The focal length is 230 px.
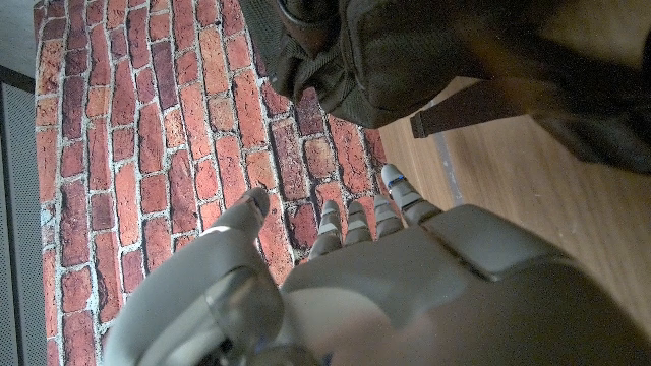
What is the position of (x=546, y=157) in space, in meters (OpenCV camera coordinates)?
(0.121, -0.016, 0.121)

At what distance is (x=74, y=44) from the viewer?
665mm

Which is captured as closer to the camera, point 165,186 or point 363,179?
point 363,179

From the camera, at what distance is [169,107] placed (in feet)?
1.902

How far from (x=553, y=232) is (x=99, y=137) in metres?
0.848

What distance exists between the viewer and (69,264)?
1.722ft

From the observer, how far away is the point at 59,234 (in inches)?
21.12

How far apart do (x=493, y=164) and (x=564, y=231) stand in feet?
0.183

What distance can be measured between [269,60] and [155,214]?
0.482 metres

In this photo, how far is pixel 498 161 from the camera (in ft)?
0.515

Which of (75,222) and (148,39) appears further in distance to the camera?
(148,39)

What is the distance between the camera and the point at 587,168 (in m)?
0.103

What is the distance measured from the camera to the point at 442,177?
24.5 cm

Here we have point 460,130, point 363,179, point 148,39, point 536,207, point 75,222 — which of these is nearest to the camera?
point 536,207

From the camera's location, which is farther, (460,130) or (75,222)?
(75,222)

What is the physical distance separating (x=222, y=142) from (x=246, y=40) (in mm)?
255

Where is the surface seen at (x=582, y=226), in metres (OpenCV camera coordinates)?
(0.129, 0.017, 0.111)

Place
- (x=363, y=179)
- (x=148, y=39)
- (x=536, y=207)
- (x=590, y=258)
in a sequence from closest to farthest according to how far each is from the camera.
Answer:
1. (x=590, y=258)
2. (x=536, y=207)
3. (x=363, y=179)
4. (x=148, y=39)

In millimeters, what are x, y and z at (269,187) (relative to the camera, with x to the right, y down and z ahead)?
(-114, -2, 503)

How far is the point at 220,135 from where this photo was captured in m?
0.538

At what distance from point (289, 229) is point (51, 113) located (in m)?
0.714

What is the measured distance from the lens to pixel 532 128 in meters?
0.125

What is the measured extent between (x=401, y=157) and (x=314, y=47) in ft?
0.873
